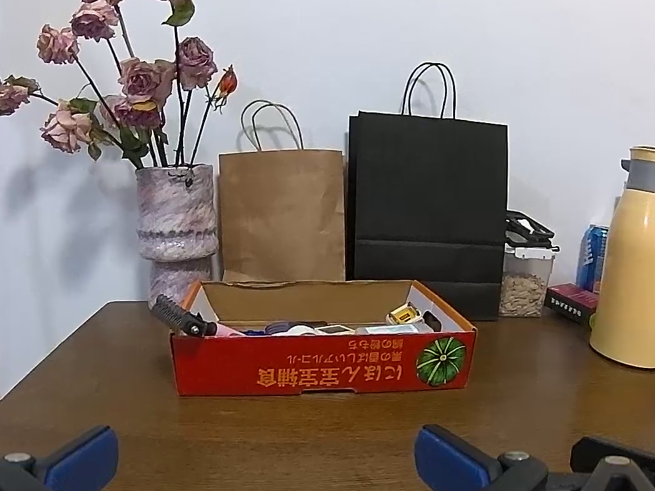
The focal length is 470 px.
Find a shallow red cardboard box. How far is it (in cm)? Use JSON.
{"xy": [212, 366], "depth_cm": 46.9}
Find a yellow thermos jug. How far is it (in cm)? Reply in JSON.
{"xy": [646, 256], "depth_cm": 47.1}
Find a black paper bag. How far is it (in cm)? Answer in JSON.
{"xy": [424, 180], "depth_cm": 66.1}
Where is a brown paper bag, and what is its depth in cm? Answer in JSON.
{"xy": [278, 200], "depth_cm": 72.7}
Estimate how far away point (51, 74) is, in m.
0.722
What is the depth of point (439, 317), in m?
0.565
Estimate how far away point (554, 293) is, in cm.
73.6
